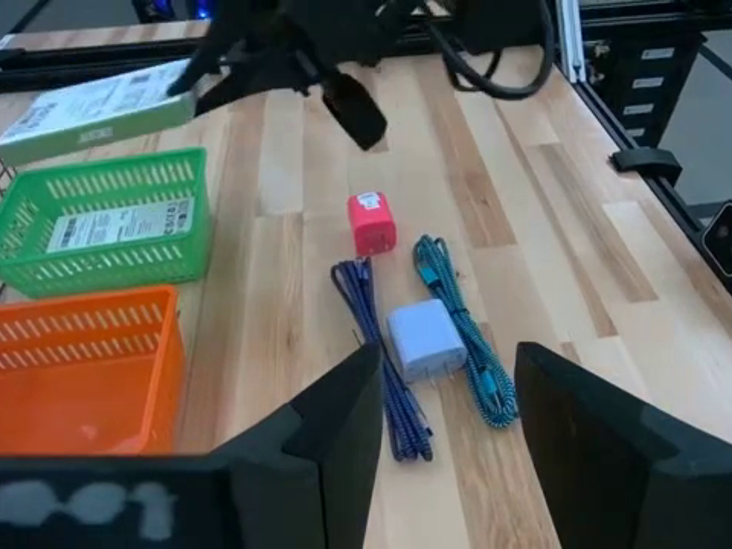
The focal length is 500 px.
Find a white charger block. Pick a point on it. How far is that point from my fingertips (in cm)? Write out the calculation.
Where the fingertips would meet: at (454, 366), depth ~ 11.0 cm
White charger block: at (427, 342), depth ~ 31.7 cm
Forward = object depth - fingertip depth = 31.7 - 11.0 = 20.7 cm
Right of the fingertips ~ 0.2 cm
Down from the fingertips ~ 2.1 cm
Total distance = sqrt(forward**2 + right**2 + down**2) = sqrt(20.7**2 + 0.2**2 + 2.1**2) = 20.8 cm
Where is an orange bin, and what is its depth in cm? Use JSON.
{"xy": [51, 374], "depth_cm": 33.2}
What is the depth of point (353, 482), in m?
0.07
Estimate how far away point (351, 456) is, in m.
0.07
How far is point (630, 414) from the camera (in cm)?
7.2
